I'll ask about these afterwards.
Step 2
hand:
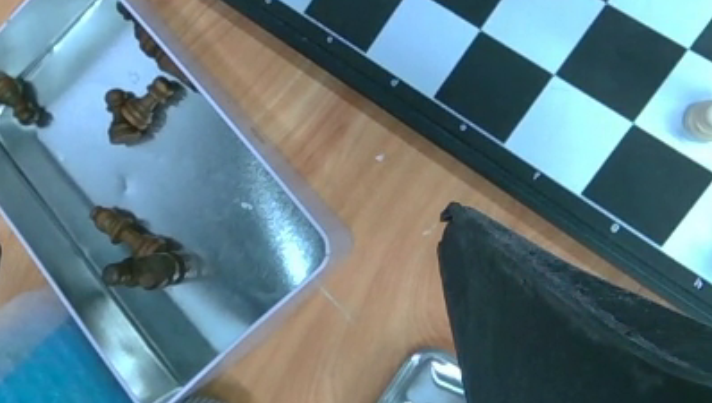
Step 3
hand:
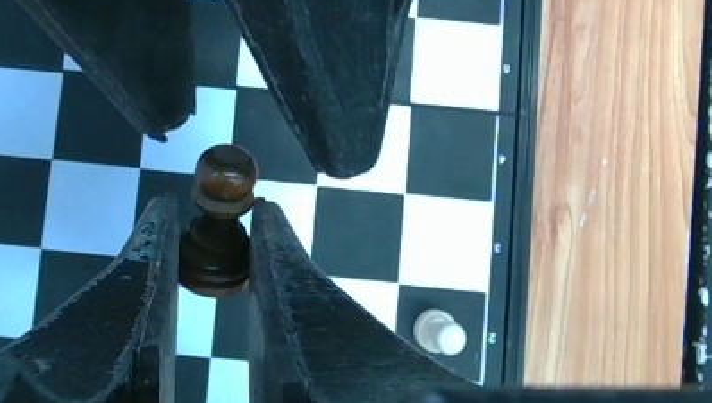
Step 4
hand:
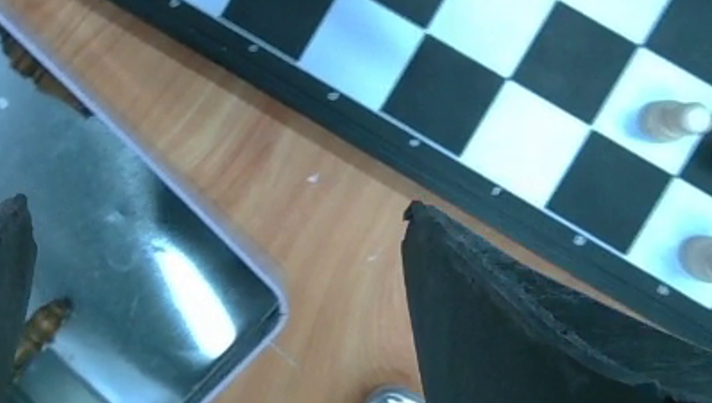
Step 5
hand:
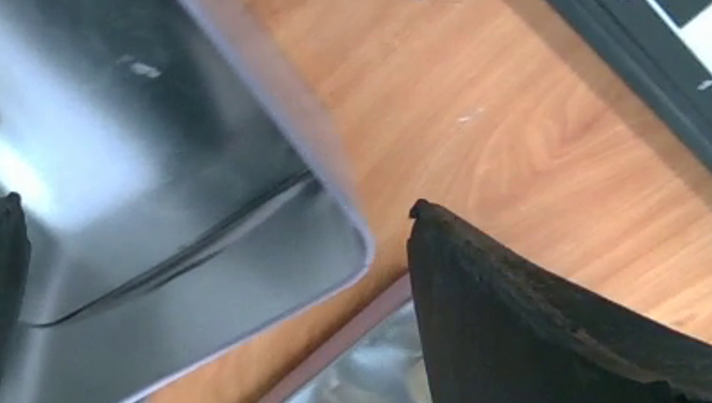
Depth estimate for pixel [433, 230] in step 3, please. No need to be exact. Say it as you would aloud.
thirty-two centimetres
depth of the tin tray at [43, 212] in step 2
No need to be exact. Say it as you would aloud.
thirty-nine centimetres
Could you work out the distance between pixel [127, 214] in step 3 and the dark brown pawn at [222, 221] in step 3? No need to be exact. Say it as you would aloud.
seventeen centimetres
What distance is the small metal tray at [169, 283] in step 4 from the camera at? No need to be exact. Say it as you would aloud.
thirty-two centimetres
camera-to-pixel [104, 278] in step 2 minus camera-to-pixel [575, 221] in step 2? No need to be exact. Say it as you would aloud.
five centimetres
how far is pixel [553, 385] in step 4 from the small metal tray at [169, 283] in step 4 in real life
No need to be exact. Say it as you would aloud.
twenty-five centimetres
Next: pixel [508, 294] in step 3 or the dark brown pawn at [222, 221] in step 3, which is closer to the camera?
the dark brown pawn at [222, 221] in step 3
